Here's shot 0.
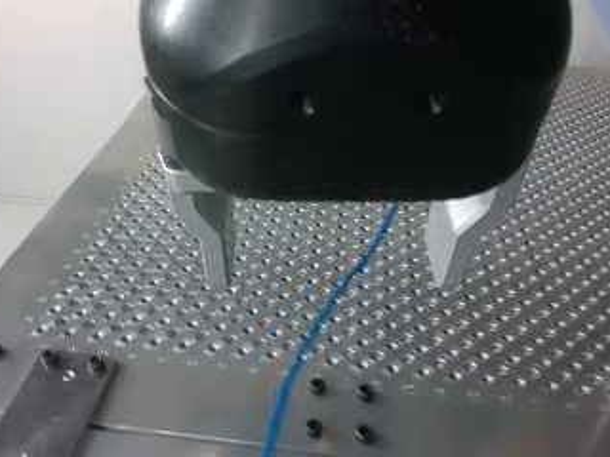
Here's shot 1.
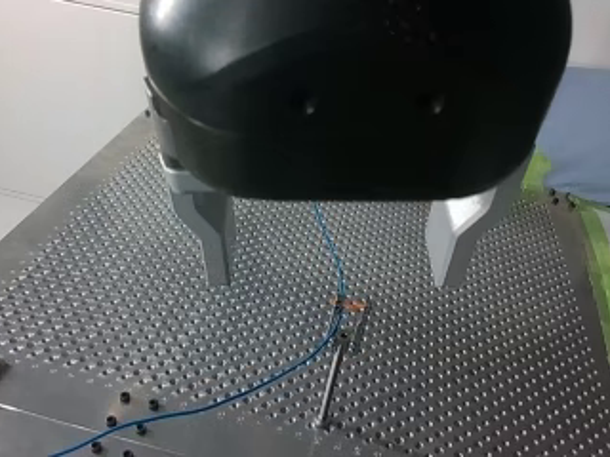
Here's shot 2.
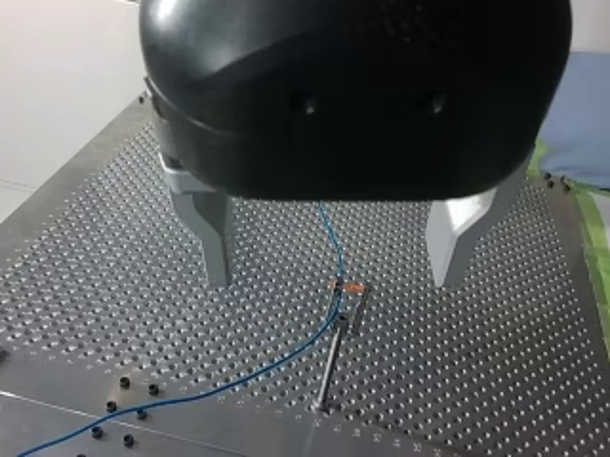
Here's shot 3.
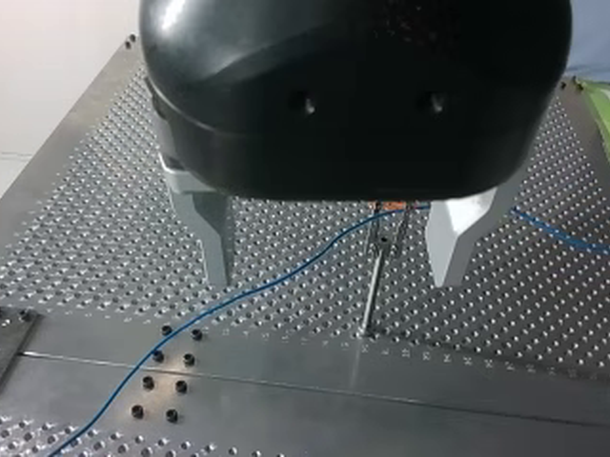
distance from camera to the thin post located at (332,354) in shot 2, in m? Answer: 0.55
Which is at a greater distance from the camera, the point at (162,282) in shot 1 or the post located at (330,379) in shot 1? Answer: point at (162,282) in shot 1
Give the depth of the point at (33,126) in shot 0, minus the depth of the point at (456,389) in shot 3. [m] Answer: 1.07
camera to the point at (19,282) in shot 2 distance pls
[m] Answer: 0.67
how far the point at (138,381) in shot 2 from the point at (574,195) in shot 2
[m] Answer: 0.82
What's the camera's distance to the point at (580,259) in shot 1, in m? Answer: 0.91
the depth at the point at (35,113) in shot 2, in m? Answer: 1.79
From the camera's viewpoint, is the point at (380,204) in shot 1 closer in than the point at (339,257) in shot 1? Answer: nope
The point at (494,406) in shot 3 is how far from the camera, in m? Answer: 0.53
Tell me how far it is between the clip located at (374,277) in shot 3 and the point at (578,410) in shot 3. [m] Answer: 0.22
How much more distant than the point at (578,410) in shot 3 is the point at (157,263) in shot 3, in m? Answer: 0.11
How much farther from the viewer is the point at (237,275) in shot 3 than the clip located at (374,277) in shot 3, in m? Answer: 0.10
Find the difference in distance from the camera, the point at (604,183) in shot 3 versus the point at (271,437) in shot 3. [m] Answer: 0.32
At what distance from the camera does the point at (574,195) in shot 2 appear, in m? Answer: 1.04
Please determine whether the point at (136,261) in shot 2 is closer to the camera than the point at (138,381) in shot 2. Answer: nope
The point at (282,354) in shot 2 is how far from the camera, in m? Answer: 0.64
